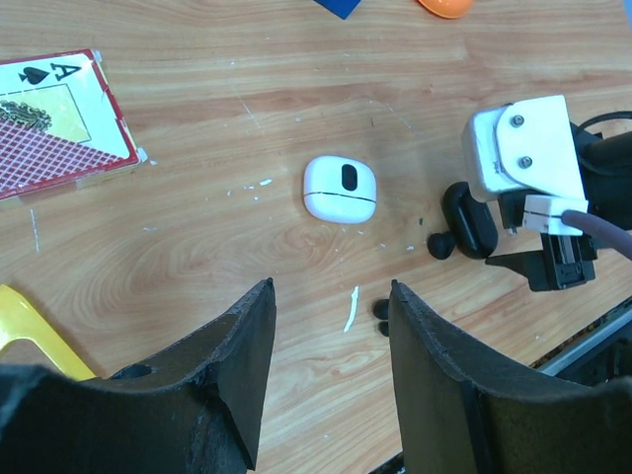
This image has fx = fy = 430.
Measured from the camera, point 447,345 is 3.6 inches away.
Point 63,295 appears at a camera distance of 9.0 inches.
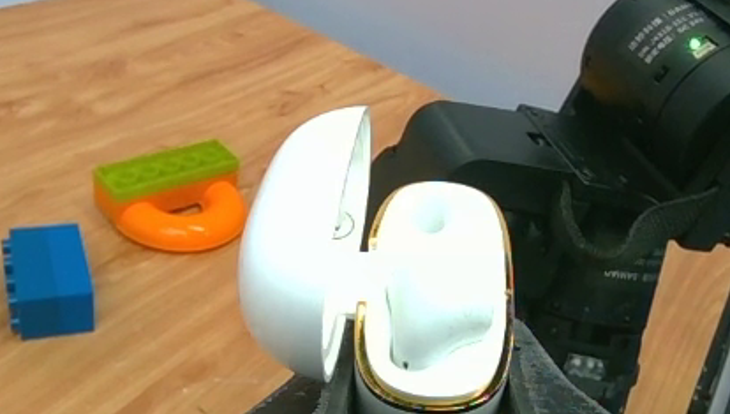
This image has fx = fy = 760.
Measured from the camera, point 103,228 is 21.0 inches away.
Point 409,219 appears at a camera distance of 5.0 inches.
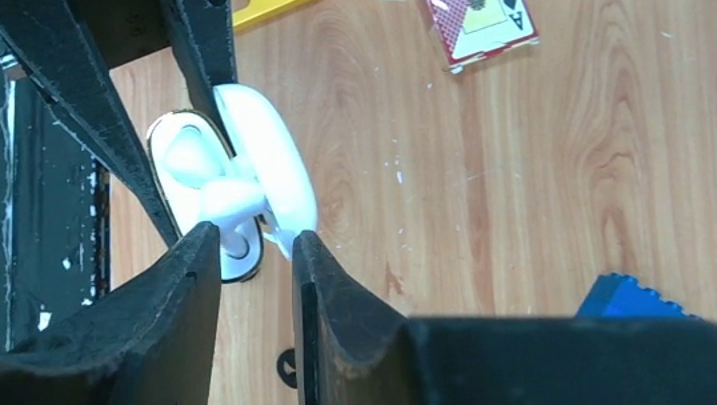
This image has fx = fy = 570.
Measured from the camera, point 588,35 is 17.1 inches away.
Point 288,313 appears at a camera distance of 16.1 inches.
